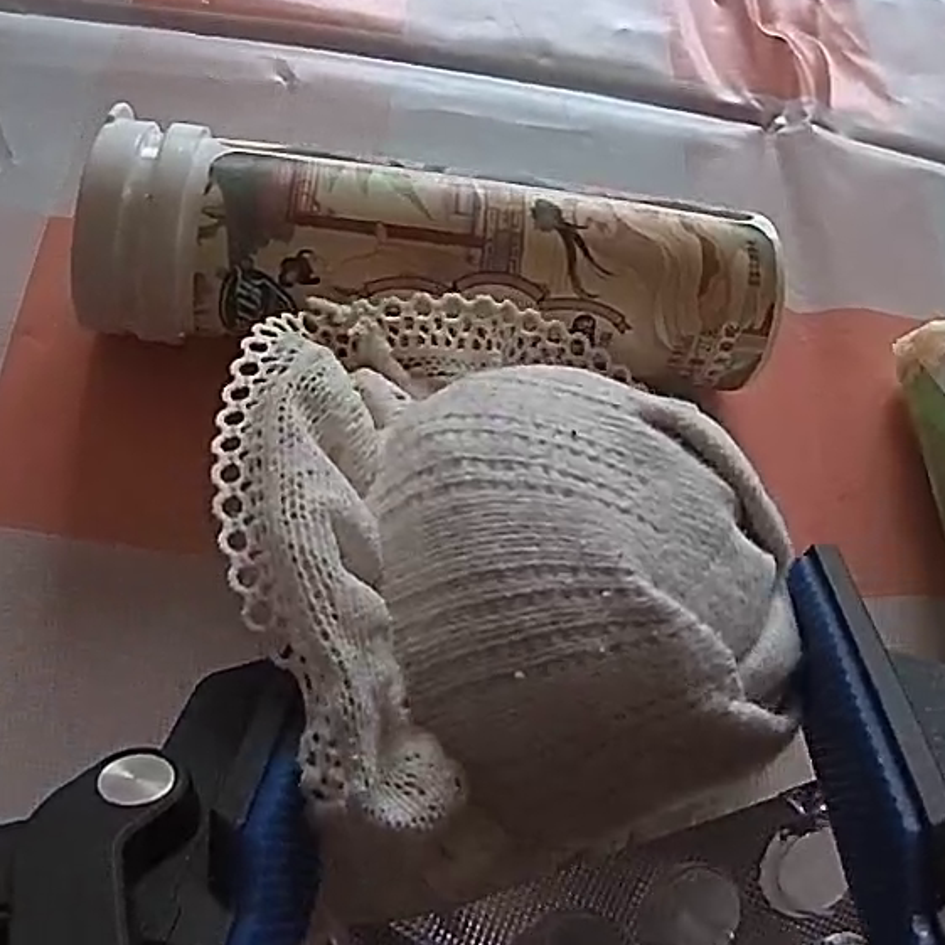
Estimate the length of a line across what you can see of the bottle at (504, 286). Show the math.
True size ≈ 9.8 cm
Edge pixels: (76, 212), (772, 333)
Apparent size = √((772 − 76)² + (333 − 212)²) = 706 px
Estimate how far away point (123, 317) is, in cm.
12.9
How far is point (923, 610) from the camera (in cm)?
15.7
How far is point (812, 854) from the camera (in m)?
0.104
